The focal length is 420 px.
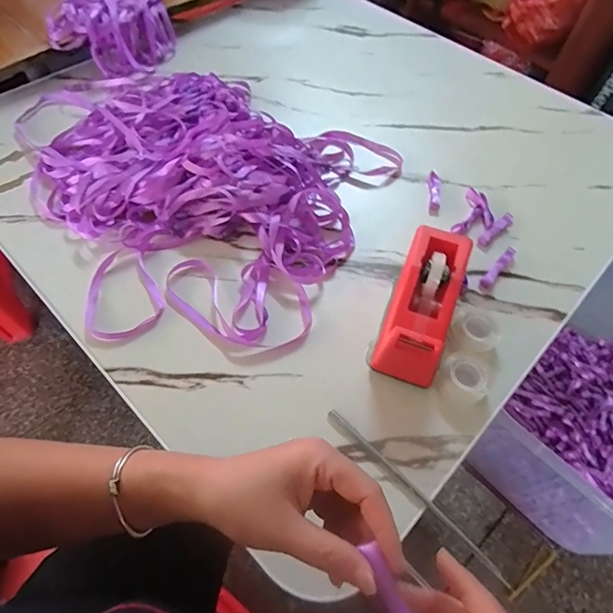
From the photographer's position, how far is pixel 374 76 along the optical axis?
704mm

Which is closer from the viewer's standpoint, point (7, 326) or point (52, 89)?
point (52, 89)

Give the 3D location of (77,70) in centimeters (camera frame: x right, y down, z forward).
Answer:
(-37.9, -39.0, 69.7)

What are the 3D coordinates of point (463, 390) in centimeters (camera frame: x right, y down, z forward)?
(15.2, 8.1, 40.7)

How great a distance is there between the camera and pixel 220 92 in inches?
24.38

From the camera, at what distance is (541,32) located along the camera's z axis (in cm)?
135.6

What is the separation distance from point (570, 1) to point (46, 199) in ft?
5.09

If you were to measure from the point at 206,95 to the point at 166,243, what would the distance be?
259 mm

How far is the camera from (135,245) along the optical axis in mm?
491

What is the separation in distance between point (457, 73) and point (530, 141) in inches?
7.79

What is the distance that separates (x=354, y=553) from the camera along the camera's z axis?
0.721ft

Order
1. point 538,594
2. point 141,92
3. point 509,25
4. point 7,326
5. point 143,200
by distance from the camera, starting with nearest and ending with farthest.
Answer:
point 143,200
point 141,92
point 538,594
point 7,326
point 509,25

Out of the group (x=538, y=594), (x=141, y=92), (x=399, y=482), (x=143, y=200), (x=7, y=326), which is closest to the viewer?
(x=399, y=482)

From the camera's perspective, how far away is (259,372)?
1.371ft

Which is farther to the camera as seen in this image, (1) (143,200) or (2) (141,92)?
(2) (141,92)

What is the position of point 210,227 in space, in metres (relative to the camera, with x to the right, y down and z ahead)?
(-0.113, -0.093, 0.499)

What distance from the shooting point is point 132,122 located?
57.3 cm

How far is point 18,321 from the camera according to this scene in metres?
1.28

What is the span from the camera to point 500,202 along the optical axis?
555mm

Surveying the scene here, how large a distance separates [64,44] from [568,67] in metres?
1.54

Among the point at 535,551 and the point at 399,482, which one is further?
the point at 535,551

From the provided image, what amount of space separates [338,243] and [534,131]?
1.314ft

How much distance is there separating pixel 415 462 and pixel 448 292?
161 millimetres
